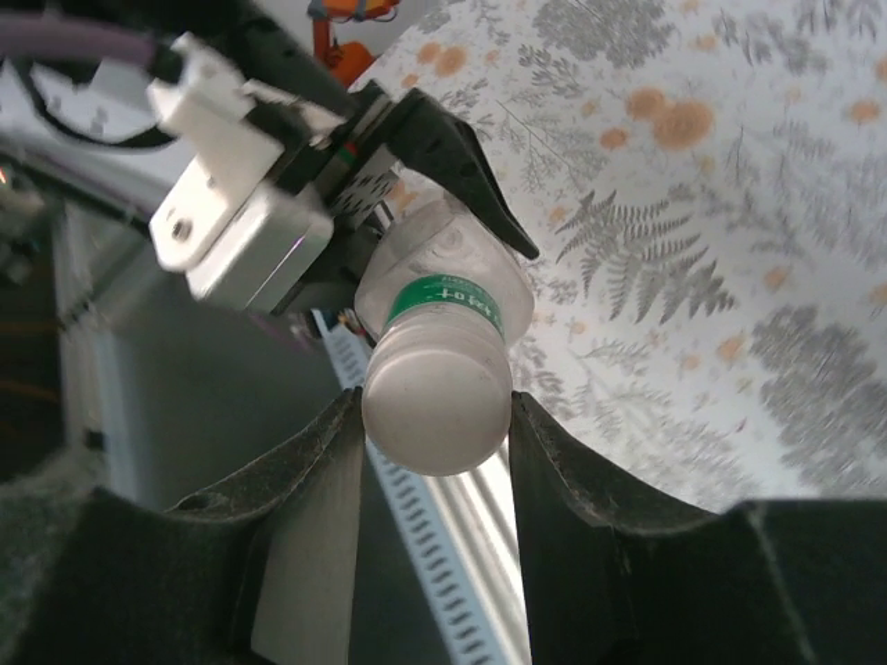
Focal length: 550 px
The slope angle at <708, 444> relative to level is 0°.
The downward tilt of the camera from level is 54°.
